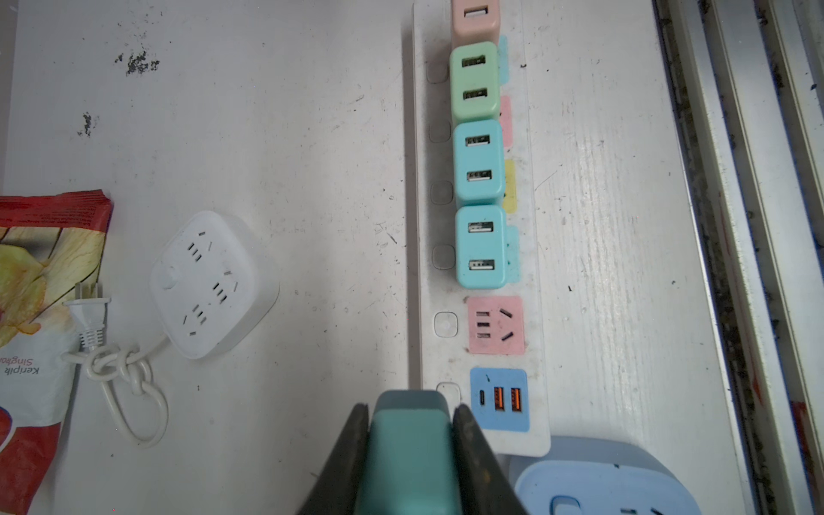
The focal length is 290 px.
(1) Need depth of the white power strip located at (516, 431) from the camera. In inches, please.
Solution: Roughly 7.0 inches from the viewpoint.
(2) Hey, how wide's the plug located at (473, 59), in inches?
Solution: 1.0 inches, roughly.
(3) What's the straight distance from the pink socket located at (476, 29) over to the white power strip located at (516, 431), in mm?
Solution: Best guess: 218 millimeters.
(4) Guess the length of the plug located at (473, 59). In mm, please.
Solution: I make the plug located at (473, 59) about 40 millimeters.
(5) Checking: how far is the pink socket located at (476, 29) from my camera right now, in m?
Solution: Depth: 0.156 meters.
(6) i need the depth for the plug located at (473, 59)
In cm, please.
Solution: It's about 15.9 centimeters away.
